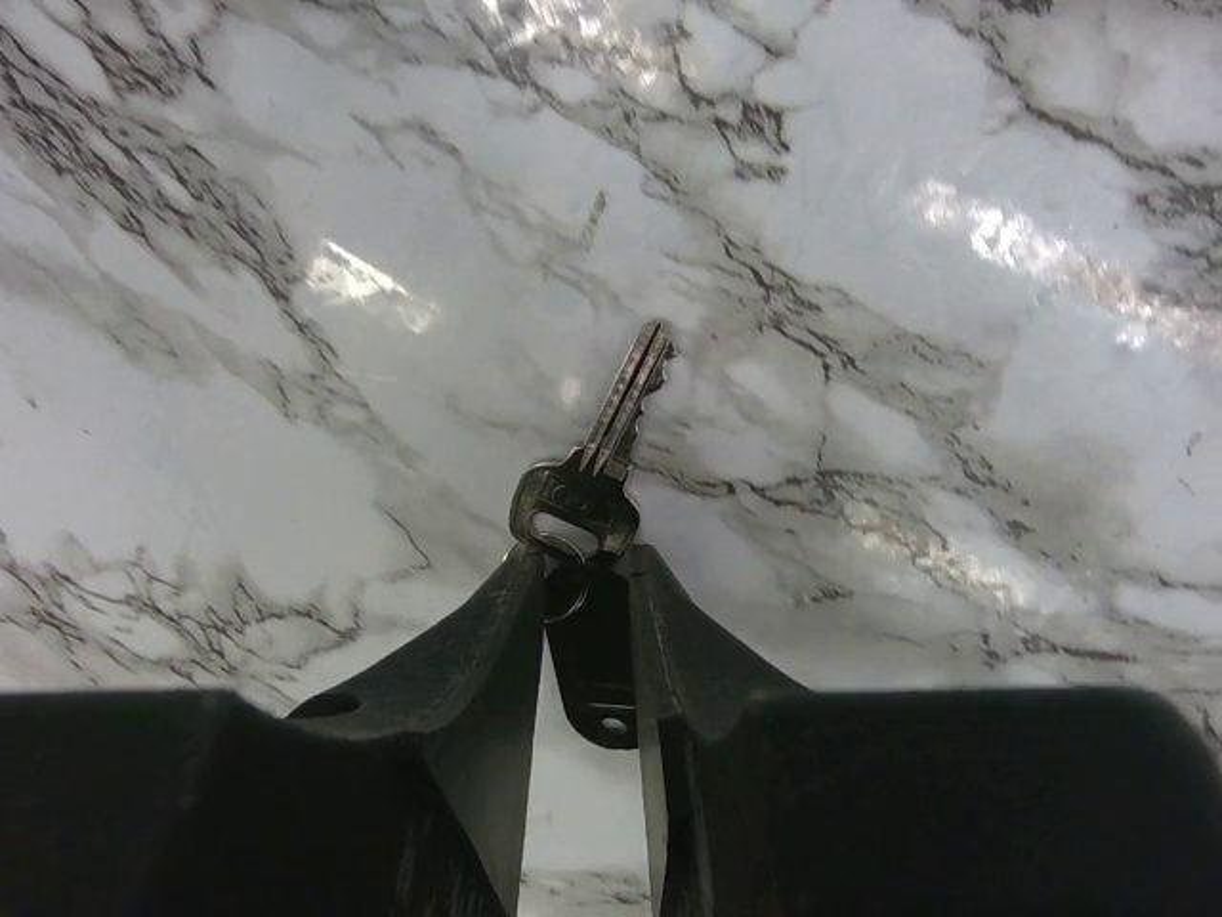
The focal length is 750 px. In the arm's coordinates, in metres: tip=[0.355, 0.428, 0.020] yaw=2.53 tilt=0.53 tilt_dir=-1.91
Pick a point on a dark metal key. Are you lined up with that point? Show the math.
Dark metal key: at (608, 449)
Spot straight below the gripper: (585, 561)
Gap right in the picture ≈ 0.004 m
Gap up in the picture ≈ 0.024 m
Picture right, in the arm's axes = (cos(yaw), sin(yaw)) = (cos(2.53), sin(2.53)) = (-0.819, 0.574)
Picture up, in the arm's axes = (-sin(yaw), cos(yaw)) = (-0.574, -0.819)
Move = gap right × picture right + gap up × picture up = 0.004 × (-0.819, 0.574) + 0.024 × (-0.574, -0.819) = (-0.017, -0.017) m
New position = tip + move = (0.355, 0.428) + (-0.017, -0.017) = (0.338, 0.411) m
Length of the move = √((-0.017)² + (-0.017)²) = 0.024 m
Lined up (within 0.02 m)? 0.024 ≥ 0.02, so no
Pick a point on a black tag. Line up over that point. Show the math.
Black tag: at (596, 660)
Spot straight below the gripper: (585, 561)
Gap right in the picture ≈ 0.002 m
Gap up in the picture ≈ -0.022 m
Picture right, in the arm's axes = (cos(yaw), sin(yaw)) = (cos(2.53), sin(2.53)) = (-0.819, 0.574)
Picture up, in the arm's axes = (-sin(yaw), cos(yaw)) = (-0.574, -0.819)
Move = gap right × picture right + gap up × picture up = 0.002 × (-0.819, 0.574) + (-0.022) × (-0.574, -0.819) = (0.011, 0.019) m
New position = tip + move = (0.355, 0.428) + (0.011, 0.019) = (0.366, 0.447) m
Length of the move = √(0.011² + 0.019²) = 0.022 m
Lined up before moving (within 0.02 m)? 0.022 ≥ 0.02, so no
